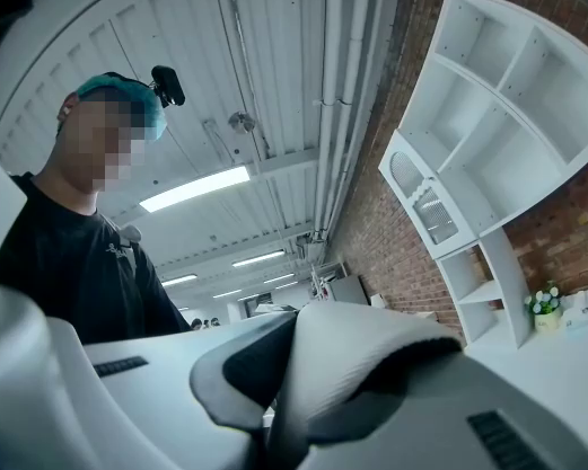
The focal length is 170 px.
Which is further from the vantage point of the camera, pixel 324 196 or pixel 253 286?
pixel 253 286

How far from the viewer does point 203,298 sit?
4.481 m

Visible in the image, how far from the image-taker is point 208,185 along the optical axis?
154.3 centimetres

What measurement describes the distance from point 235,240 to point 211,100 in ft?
9.272

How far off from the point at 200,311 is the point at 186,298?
23.65 inches

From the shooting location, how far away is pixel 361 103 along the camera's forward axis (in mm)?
1138

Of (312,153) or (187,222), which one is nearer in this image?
(312,153)

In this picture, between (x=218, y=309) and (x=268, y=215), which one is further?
(x=218, y=309)

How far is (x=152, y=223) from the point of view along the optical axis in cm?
238.9

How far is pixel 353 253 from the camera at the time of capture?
284.0 cm

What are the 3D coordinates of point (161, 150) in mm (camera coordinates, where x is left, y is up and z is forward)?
(1379, 861, 1426)

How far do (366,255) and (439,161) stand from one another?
1.888 meters

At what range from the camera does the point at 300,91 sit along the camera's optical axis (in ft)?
4.327

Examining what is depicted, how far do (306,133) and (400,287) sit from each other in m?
2.044

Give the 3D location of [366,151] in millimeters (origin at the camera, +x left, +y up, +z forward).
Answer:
(-754, 883, 1596)

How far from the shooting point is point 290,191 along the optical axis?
2.665 meters

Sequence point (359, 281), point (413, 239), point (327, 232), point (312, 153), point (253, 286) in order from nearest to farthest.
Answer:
1. point (413, 239)
2. point (312, 153)
3. point (359, 281)
4. point (327, 232)
5. point (253, 286)

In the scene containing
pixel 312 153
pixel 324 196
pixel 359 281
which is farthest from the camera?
pixel 359 281

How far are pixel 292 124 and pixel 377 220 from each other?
1.412m

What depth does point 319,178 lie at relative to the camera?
76.04 inches

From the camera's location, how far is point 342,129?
1344 mm

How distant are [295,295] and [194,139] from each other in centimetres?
385.1

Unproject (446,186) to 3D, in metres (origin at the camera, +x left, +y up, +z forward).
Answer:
(-0.644, 0.204, 0.555)
